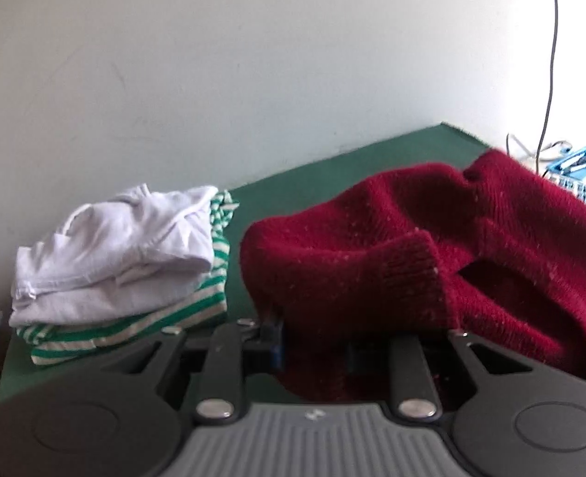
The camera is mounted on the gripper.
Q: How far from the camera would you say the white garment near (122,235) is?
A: Approx. 33.0 cm
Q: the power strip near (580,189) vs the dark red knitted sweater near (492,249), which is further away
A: The power strip
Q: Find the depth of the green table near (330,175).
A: Approx. 49.3 cm
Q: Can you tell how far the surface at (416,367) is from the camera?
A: Approx. 7.7 cm
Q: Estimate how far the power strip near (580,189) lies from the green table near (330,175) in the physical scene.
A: Approx. 46.7 cm
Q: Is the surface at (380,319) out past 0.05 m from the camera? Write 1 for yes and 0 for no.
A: 1
